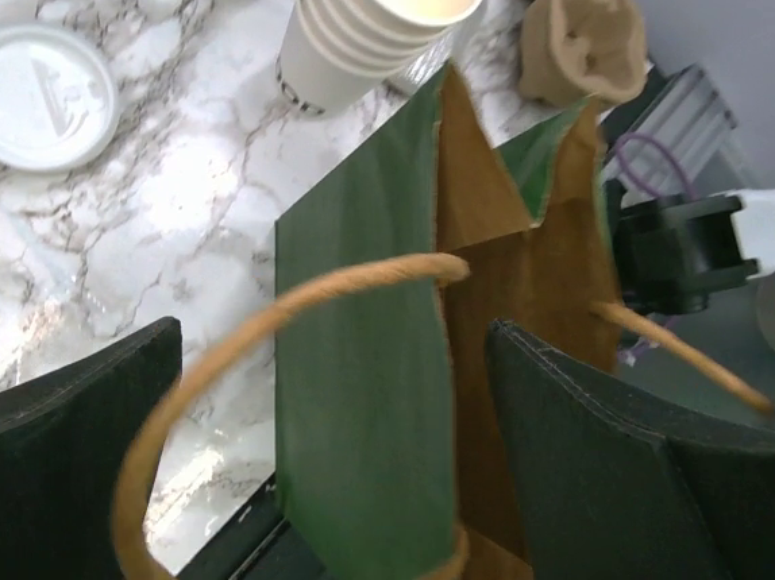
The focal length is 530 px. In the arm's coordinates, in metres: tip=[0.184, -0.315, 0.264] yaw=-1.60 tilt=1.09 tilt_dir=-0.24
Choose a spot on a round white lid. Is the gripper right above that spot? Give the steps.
Round white lid: at (33, 95)
Spot straight below the gripper: (215, 343)
Offset right in the image: about -0.125 m
Offset up in the image: about 0.154 m
Image right, in the arm's axes = (cos(yaw), sin(yaw)) = (cos(-1.60), sin(-1.60)) = (-0.029, -1.000)
Image up, in the arm's axes = (-sin(yaw), cos(yaw)) = (1.000, -0.029)
Move = offset right * image right + offset up * image up = -0.125 * (-0.029, -1.000) + 0.154 * (1.000, -0.029) = (0.158, 0.121) m
Target = tip + move = (0.184, -0.315) + (0.158, 0.121) = (0.342, -0.194) m
Distance to move = sqrt(0.158^2 + 0.121^2) = 0.199 m
Lined up (within 0.02 m)? 0.199 >= 0.02, so no
